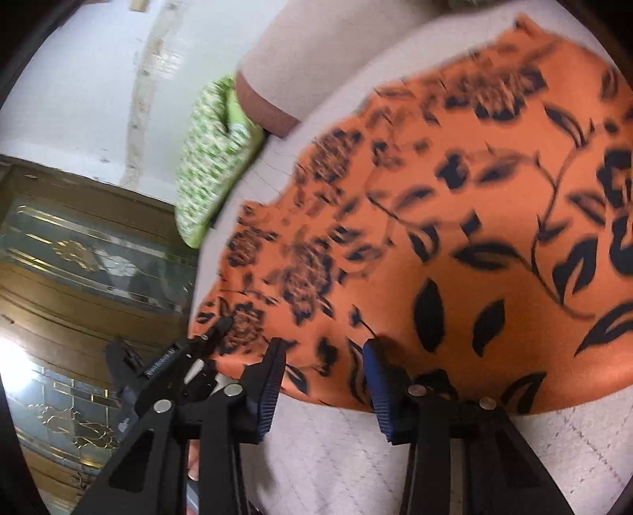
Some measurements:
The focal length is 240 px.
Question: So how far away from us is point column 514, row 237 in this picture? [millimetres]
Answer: 85 mm

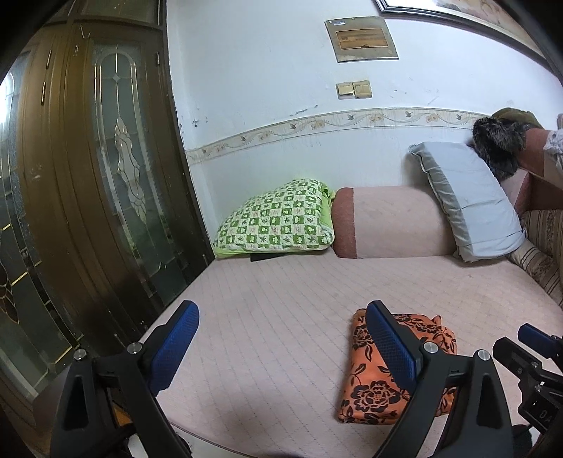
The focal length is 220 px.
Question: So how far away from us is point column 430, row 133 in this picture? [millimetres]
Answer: 771 mm

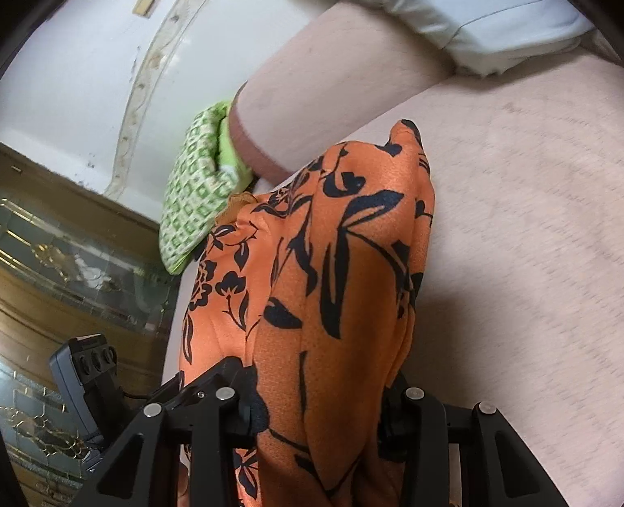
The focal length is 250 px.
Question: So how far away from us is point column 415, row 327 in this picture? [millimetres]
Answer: 186 mm

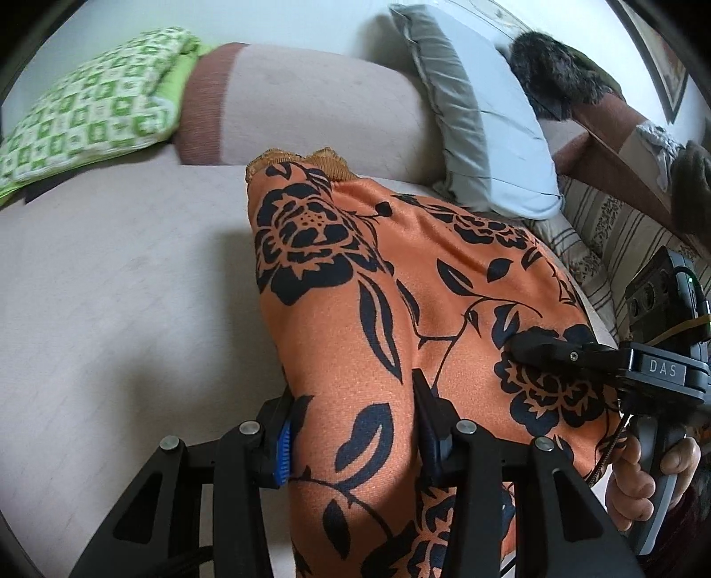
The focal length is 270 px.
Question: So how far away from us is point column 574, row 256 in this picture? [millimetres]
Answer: 492 mm

